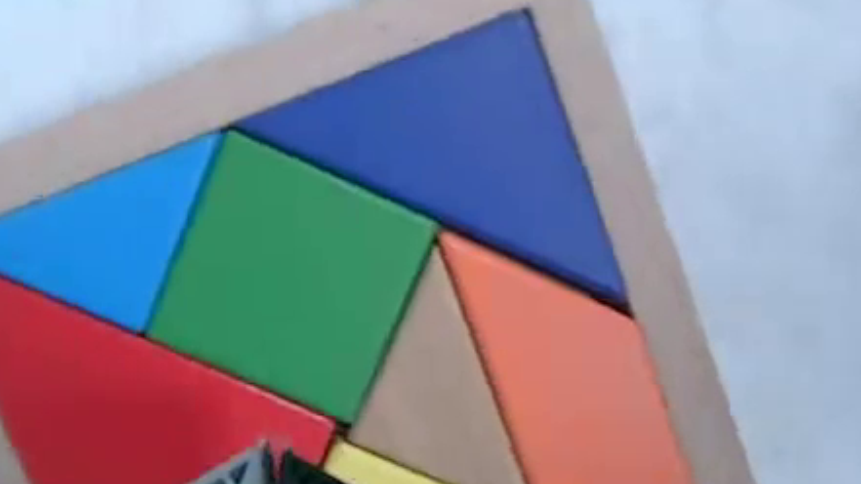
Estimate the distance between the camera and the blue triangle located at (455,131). approximately 134 mm
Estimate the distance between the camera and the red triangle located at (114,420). approximately 138 mm
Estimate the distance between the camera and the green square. approximately 135 mm
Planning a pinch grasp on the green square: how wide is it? approximately 35 mm
